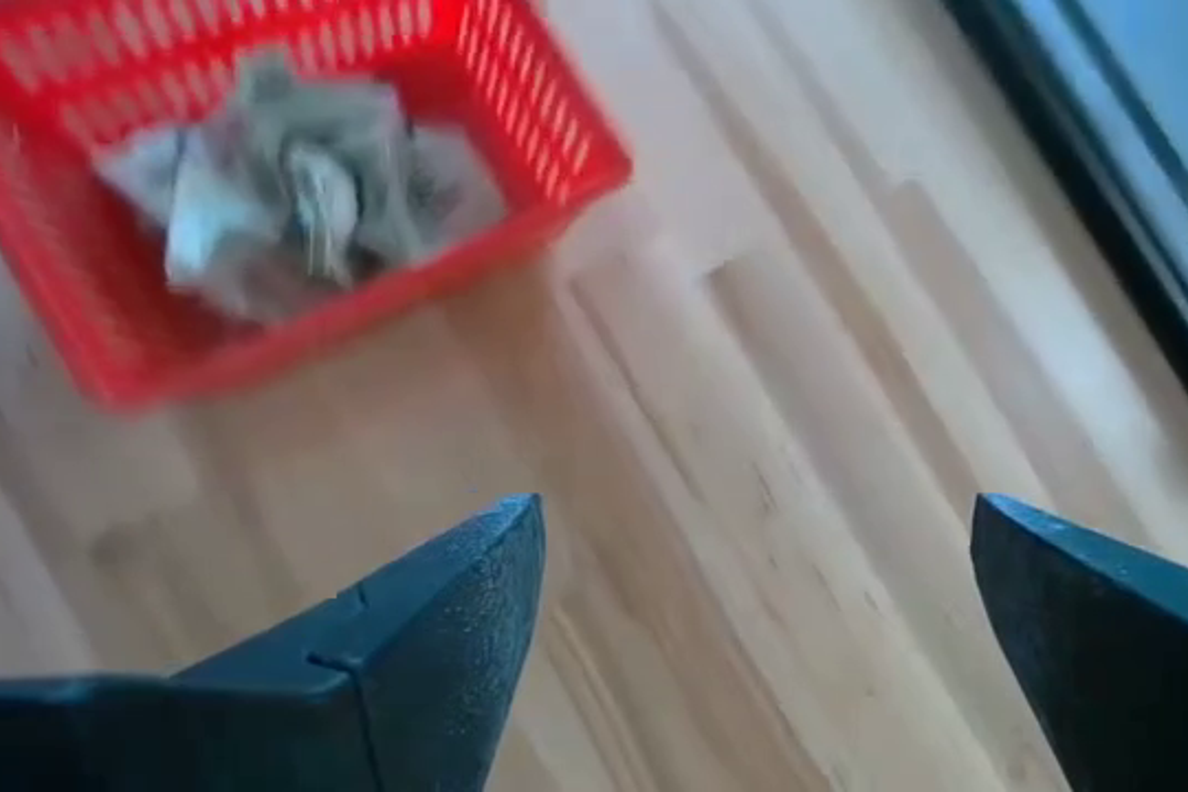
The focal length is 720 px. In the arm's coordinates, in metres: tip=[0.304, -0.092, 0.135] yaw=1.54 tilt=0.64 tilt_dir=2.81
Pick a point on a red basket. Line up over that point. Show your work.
Red basket: at (104, 67)
Where the gripper would land: (633, 553)
Offset right in the image ≈ -0.162 m
Offset up in the image ≈ 0.131 m
Image right, in the arm's axes = (cos(yaw), sin(yaw)) = (cos(1.54), sin(1.54)) = (0.031, 1.000)
Image up, in the arm's axes = (-sin(yaw), cos(yaw)) = (-1.000, 0.031)
Move = offset right × image right + offset up × image up = -0.162 × (0.031, 1.000) + 0.131 × (-1.000, 0.031) = (-0.136, -0.158) m
Target = tip + move = (0.304, -0.092) + (-0.136, -0.158) = (0.168, -0.250) m
Distance to move = √((-0.136)² + (-0.158)²) = 0.208 m
Already lined up (within 0.02 m)? 0.208 ≥ 0.02, so no
